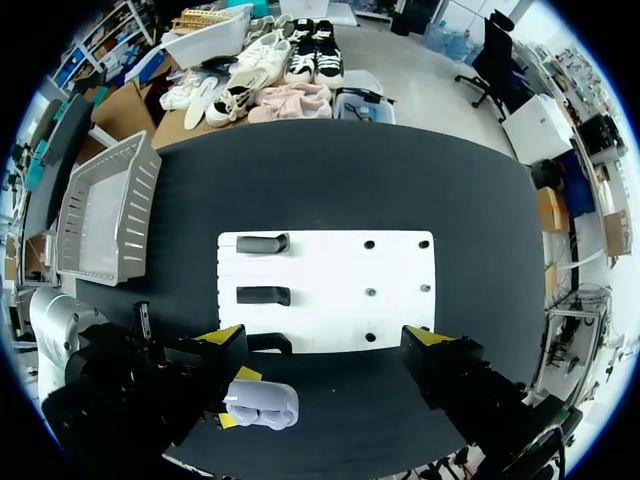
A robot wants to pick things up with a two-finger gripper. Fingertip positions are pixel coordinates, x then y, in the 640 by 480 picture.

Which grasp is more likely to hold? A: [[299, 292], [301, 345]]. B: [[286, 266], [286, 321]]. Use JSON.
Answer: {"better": "B", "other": "finger_hits_object"}

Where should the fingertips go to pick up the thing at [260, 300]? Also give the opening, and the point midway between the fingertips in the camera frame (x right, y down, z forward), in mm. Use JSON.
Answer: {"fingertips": [[266, 277], [267, 310]], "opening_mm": 42, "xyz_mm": [-71, 53, 249]}

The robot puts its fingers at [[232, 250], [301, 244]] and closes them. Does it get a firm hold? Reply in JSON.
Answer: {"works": true}

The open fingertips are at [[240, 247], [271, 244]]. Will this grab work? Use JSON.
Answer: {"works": false, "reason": "finger_hits_object"}

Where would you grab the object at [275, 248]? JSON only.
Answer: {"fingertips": [[265, 262], [266, 229]]}

